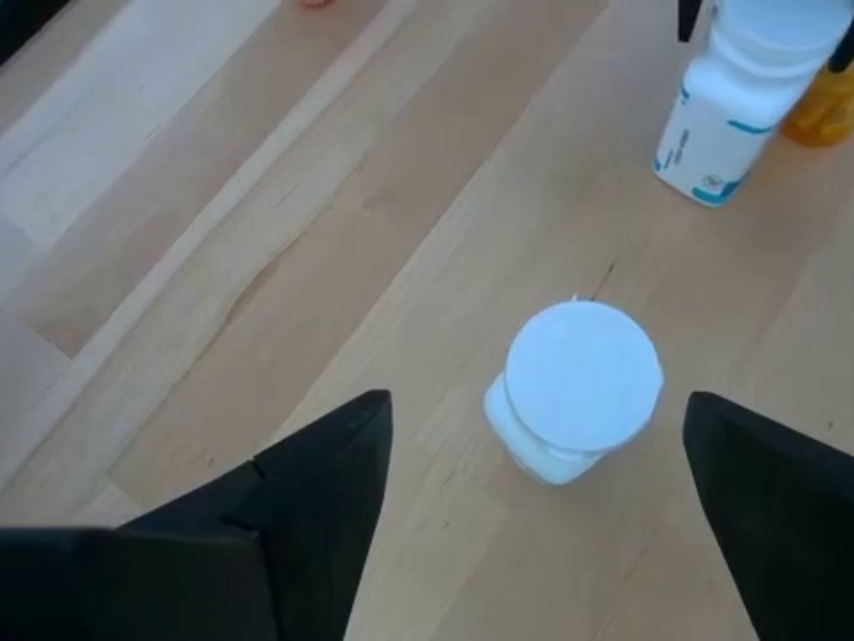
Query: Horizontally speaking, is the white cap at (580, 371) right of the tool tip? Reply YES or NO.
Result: YES
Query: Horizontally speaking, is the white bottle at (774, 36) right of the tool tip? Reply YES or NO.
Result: YES
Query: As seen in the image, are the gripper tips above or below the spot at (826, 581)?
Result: above
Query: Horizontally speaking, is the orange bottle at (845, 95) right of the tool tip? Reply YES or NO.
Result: YES
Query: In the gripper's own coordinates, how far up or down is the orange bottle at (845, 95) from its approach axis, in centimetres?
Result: 6.4 cm up
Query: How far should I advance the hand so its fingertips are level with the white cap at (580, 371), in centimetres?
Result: 3.7 cm
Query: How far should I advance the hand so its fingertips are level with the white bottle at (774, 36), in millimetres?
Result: 96 mm
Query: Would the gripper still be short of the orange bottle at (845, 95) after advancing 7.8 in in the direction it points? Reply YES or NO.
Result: NO
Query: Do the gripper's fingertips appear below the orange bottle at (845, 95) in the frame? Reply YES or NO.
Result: YES
